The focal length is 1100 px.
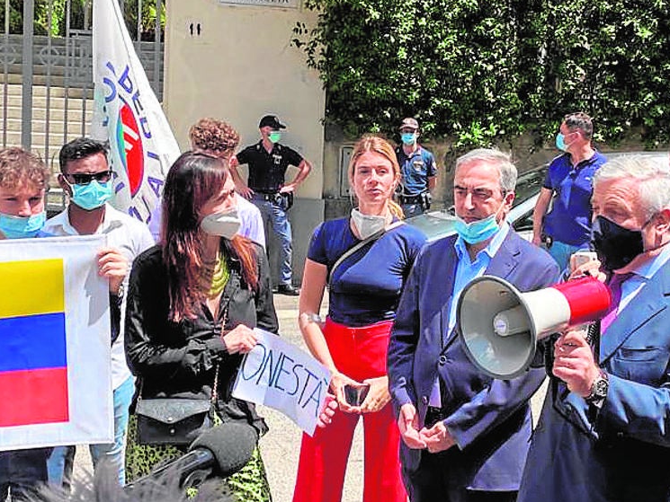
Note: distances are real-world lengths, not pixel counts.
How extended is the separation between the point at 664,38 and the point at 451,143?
10.2 feet

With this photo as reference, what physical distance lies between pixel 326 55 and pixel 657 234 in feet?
35.7

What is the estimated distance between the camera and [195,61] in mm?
13638

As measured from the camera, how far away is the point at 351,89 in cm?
1383

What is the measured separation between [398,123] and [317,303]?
9.33 metres

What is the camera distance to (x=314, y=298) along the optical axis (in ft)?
16.1

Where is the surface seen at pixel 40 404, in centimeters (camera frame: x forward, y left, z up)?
(394, 105, -55)

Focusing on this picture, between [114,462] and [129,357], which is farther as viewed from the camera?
[129,357]

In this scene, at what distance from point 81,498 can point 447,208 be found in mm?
11918

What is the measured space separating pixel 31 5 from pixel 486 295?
1108 cm

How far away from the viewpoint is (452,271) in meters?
4.04

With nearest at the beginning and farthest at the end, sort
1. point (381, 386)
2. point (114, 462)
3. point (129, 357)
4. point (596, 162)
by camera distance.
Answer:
point (114, 462)
point (129, 357)
point (381, 386)
point (596, 162)

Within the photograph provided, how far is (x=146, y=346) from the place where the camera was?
12.2 feet

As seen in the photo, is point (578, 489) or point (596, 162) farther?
point (596, 162)

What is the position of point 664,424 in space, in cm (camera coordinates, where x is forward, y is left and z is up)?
(293, -88, -46)

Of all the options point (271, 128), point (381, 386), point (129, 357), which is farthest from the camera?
point (271, 128)

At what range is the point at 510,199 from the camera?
4168 mm

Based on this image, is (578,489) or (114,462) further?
(578,489)

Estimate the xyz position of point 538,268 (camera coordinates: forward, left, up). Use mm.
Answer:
(3999, -738, -62)

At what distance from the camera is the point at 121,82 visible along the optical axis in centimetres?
594

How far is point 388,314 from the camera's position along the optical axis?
463cm

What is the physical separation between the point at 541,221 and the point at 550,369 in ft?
23.7

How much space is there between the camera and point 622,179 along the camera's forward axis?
10.5 feet
